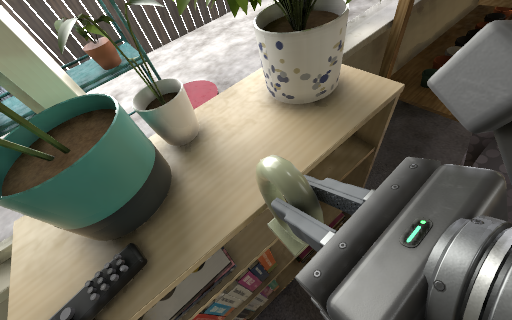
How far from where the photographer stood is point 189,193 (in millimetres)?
389

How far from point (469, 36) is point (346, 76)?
129.1 centimetres

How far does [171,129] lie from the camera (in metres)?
0.42

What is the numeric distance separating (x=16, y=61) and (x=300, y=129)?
1.674 ft

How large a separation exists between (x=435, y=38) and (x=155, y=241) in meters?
2.09

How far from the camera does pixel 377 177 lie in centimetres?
119.1

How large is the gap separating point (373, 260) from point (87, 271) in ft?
1.37

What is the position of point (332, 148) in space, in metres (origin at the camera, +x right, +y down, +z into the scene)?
(0.142, -0.021, 0.394)

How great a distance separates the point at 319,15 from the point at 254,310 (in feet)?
3.41

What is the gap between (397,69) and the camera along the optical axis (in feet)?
4.55

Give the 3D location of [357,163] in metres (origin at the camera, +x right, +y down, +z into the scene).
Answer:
(0.275, 0.009, 0.576)

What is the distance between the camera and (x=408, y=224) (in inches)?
4.20

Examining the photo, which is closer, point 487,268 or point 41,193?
point 487,268

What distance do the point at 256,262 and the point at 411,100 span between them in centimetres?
112.6

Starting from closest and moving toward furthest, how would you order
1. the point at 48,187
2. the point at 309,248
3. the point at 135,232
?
the point at 48,187
the point at 135,232
the point at 309,248

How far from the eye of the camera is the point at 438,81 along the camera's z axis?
0.229 ft

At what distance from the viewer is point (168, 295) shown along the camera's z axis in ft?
1.45

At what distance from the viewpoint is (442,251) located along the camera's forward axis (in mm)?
87

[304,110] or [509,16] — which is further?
[509,16]

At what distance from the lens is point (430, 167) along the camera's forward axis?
12.9cm

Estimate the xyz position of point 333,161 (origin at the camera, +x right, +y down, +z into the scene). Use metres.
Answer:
(0.216, 0.004, 0.593)

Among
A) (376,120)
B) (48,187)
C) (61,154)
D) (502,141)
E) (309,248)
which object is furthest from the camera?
(309,248)
